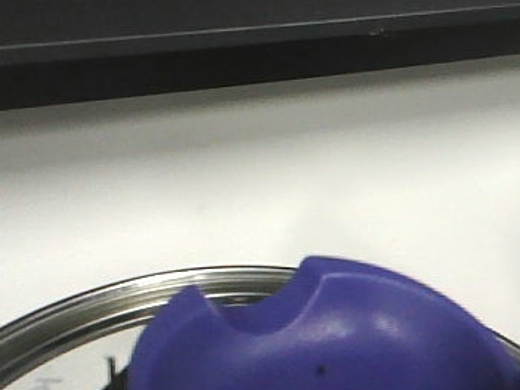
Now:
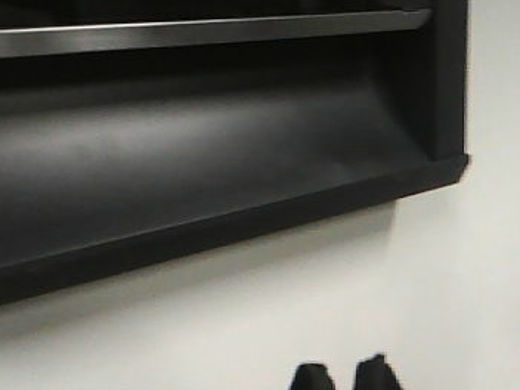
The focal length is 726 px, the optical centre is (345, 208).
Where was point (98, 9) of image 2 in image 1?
out of view
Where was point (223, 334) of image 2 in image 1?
out of view
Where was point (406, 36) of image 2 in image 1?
out of view
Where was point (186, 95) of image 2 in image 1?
out of view
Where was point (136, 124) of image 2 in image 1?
out of view
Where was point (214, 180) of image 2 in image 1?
out of view
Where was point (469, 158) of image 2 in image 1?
out of view
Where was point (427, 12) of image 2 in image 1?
out of view
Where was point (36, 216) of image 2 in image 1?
out of view
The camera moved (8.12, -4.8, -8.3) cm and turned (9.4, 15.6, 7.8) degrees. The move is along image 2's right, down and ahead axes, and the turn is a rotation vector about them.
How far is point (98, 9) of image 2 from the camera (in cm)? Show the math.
In image 1: out of view, so can't triangulate
Depth ≈ 39.6 cm
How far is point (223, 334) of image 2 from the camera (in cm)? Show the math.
In image 1: out of view, so can't triangulate
Depth ≈ 51.8 cm
